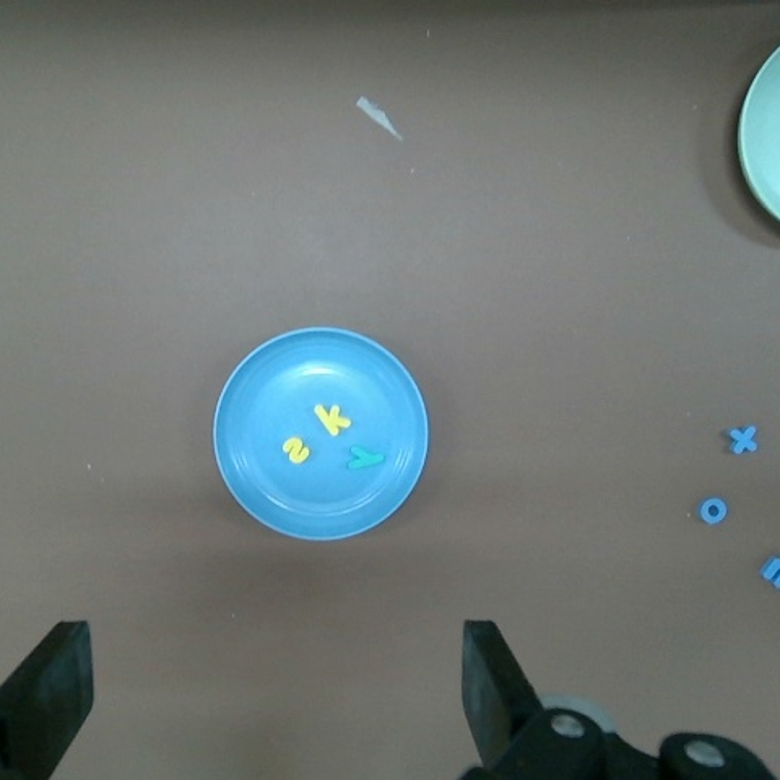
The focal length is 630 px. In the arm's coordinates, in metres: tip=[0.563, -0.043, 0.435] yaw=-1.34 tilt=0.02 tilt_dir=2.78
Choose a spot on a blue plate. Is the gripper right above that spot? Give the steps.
Blue plate: at (322, 423)
Going straight down, the gripper lands at: (313, 415)
Gap right in the image ≈ 0.008 m
Gap up in the image ≈ -0.008 m
Image right, in the arm's axes = (cos(yaw), sin(yaw)) = (cos(-1.34), sin(-1.34)) = (0.229, -0.973)
Image up, in the arm's axes = (-sin(yaw), cos(yaw)) = (0.973, 0.229)
Move = gap right * image right + gap up * image up = 0.008 * (0.229, -0.973) + (-0.008) * (0.973, 0.229) = (-0.006, -0.010) m
Goal = tip + move = (0.563, -0.043) + (-0.006, -0.010) = (0.557, -0.053) m
Distance to move = sqrt((-0.006)^2 + (-0.010)^2) = 0.012 m
Lined up (within 0.02 m)? 0.012 < 0.02, so yes
